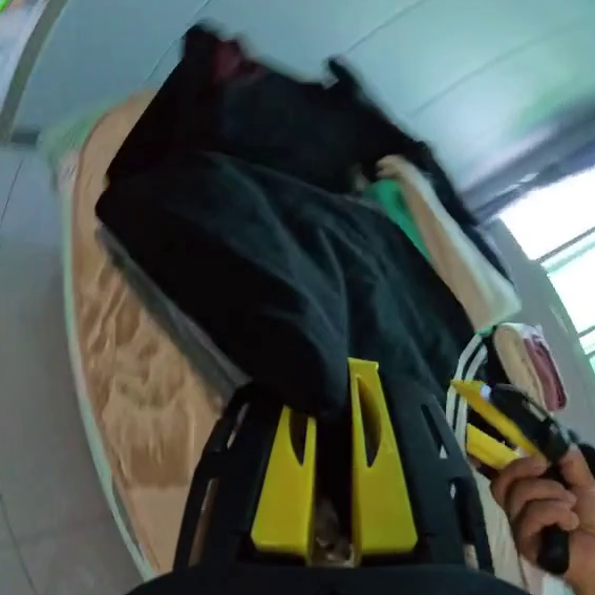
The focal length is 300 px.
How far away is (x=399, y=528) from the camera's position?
50 millimetres

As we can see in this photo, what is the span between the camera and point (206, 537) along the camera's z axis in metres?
0.051

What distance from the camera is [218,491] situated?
0.063 meters

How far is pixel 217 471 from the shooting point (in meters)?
0.069

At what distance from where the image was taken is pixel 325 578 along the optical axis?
1.46 inches

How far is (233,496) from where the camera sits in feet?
0.201

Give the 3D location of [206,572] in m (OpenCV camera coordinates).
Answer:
(-0.020, 0.051, 0.040)

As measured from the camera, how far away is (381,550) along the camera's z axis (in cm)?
4.7

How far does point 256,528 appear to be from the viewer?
5.4cm

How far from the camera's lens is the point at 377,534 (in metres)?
0.050
